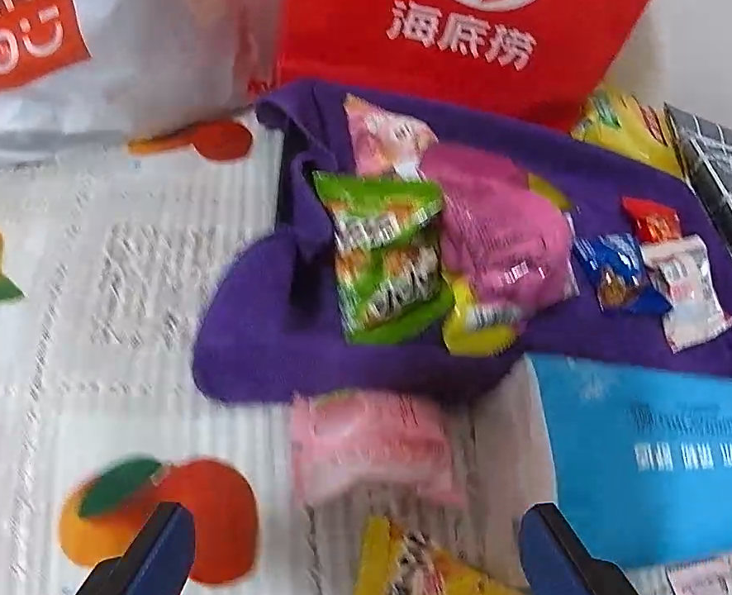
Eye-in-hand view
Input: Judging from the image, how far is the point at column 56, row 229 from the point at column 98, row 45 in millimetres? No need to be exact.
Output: 104 mm.
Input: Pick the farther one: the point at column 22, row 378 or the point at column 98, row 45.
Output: The point at column 98, row 45.
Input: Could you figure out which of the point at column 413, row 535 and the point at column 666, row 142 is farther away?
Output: The point at column 666, row 142.
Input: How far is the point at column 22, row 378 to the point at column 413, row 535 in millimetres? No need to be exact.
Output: 185 mm.
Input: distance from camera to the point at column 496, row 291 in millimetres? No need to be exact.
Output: 222 mm.
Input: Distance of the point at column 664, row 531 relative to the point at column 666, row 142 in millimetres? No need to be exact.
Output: 384 mm.
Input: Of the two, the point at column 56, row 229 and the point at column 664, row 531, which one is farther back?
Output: The point at column 56, row 229.
